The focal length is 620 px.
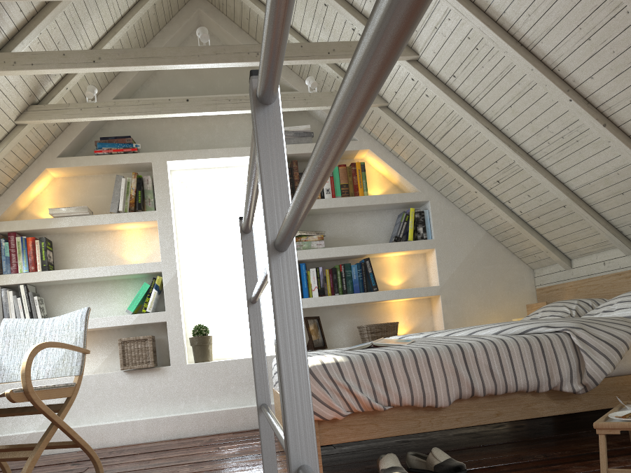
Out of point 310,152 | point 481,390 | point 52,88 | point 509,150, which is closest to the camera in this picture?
point 481,390

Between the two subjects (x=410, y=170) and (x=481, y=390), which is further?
(x=410, y=170)

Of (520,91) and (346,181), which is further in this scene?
(346,181)

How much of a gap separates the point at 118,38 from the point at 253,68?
1.03 metres

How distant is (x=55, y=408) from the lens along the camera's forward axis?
2656mm

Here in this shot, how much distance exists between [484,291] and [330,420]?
236 centimetres

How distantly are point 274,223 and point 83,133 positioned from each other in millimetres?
3757

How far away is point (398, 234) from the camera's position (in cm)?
424

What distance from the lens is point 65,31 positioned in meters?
3.32

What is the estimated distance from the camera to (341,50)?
10.3 feet

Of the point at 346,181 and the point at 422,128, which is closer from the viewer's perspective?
the point at 422,128

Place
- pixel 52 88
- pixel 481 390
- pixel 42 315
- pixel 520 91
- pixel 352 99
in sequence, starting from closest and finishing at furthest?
pixel 352 99 < pixel 481 390 < pixel 520 91 < pixel 52 88 < pixel 42 315

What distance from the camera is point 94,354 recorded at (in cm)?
398

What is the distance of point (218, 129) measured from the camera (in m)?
4.37

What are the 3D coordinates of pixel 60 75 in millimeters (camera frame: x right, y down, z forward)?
(-1416, -884, 3555)

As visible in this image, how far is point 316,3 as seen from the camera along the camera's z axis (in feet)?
11.3

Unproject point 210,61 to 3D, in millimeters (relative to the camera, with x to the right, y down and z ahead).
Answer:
(-498, -821, 3043)

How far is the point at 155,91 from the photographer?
172 inches

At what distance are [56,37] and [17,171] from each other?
994 millimetres

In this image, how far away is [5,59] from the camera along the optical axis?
114 inches

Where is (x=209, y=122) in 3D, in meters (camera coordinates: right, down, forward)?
(-0.73, -0.78, 4.37)

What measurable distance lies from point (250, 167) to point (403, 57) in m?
2.44

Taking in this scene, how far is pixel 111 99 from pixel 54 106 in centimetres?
63
